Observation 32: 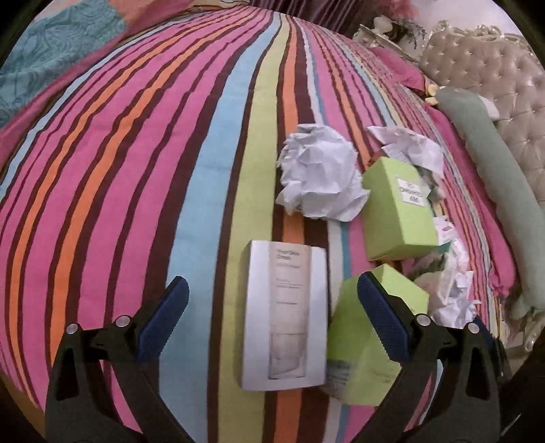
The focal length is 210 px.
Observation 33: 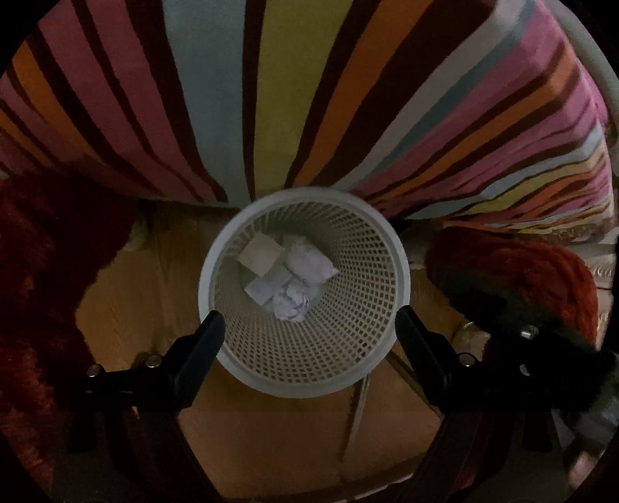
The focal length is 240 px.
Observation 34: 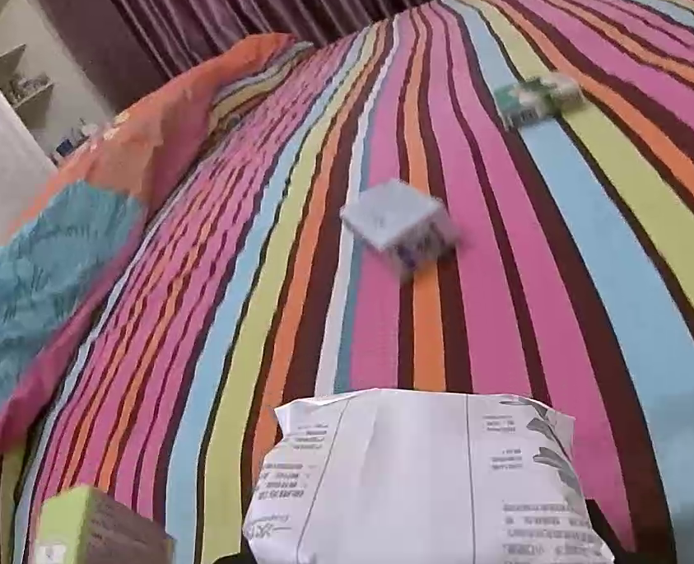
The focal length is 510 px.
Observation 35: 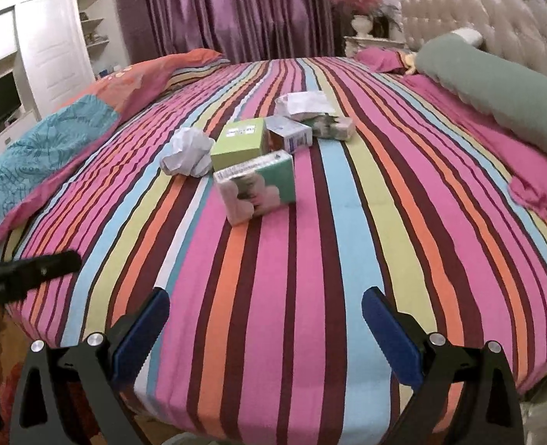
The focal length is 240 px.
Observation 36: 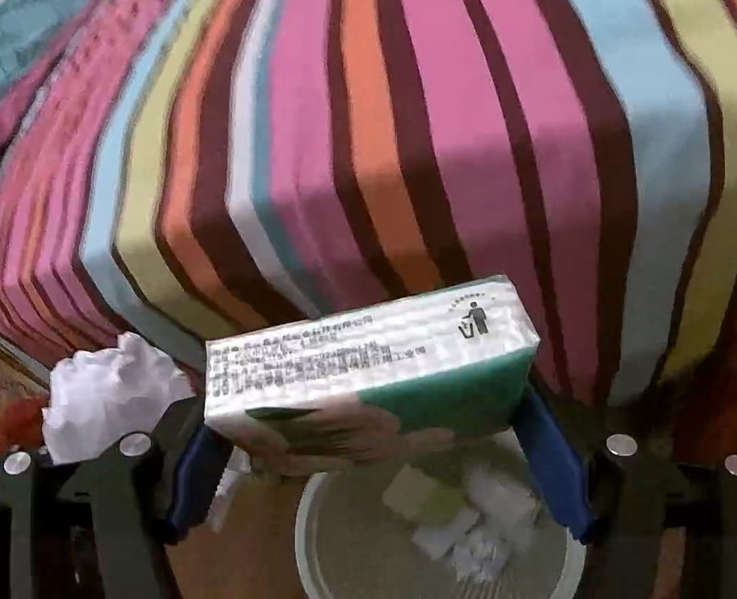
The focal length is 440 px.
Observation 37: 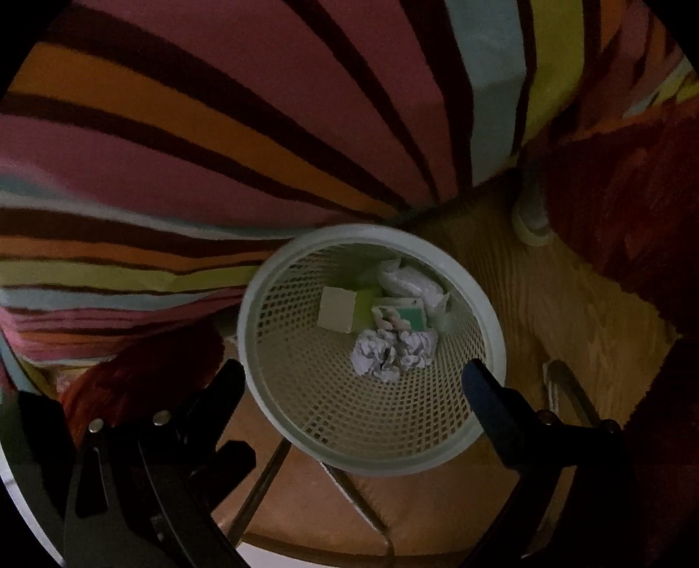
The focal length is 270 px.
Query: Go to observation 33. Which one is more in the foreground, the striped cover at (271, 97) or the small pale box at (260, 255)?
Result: The striped cover
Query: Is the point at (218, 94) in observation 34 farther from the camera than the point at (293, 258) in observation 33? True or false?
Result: True
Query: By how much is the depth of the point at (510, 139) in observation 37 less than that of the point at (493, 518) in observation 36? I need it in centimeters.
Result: 33.1 cm
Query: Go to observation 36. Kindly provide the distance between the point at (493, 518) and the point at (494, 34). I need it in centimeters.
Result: 51.3 cm
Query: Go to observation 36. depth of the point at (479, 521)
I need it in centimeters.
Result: 48.9 cm
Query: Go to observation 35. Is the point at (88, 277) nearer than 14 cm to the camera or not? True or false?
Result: False
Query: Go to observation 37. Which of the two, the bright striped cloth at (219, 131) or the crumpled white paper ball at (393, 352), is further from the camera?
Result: The crumpled white paper ball
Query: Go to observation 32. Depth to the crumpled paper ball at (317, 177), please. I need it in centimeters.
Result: 13.4 cm
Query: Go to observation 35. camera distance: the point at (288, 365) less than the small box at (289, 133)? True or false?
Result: True
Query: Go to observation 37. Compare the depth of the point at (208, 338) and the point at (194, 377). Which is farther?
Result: The point at (208, 338)
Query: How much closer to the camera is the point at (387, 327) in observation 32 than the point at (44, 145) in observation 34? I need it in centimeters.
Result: 290.2 cm
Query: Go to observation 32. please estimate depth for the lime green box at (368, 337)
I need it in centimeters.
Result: 9.2 cm
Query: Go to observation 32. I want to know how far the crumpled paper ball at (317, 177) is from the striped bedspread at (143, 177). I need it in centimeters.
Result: 13.3 cm
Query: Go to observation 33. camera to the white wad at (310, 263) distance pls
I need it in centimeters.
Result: 37.6 cm
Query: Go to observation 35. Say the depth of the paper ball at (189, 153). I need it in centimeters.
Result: 28.4 cm
